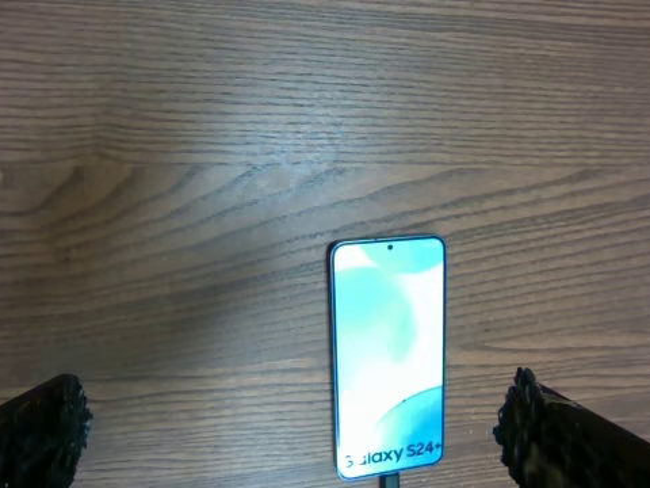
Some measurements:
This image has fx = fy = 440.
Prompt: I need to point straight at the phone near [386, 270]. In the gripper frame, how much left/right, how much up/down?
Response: right by 5.2 centimetres, then down by 6.1 centimetres

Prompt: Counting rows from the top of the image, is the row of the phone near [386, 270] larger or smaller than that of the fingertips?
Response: smaller

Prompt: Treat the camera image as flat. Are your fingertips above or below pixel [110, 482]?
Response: above

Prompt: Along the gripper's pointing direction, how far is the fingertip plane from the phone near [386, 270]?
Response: ~16.6 centimetres

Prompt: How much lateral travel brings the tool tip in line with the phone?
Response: right by 5.2 centimetres

